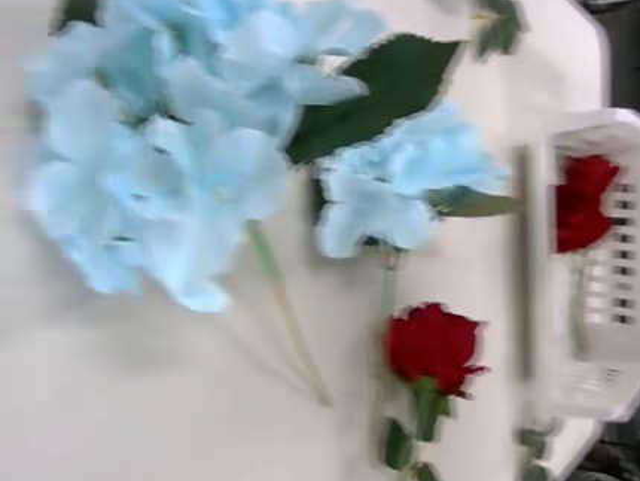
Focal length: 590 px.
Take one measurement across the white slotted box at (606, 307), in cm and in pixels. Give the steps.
Real span: about 36.7 cm
Edges: (606, 109), (606, 420)
Span in the image = 420 - 109 = 311 px
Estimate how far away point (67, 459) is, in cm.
27.1
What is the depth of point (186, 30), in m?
0.236
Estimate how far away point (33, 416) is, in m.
0.257
